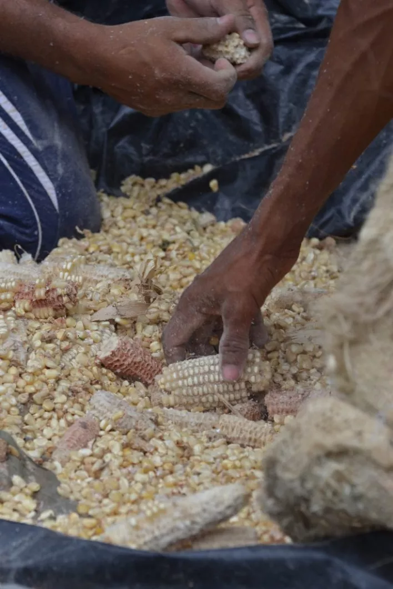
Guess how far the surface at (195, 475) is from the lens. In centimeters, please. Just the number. 100.9
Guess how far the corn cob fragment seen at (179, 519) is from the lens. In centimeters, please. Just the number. 85.8
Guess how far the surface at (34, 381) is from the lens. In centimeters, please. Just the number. 111.5
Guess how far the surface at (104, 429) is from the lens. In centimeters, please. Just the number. 106.0
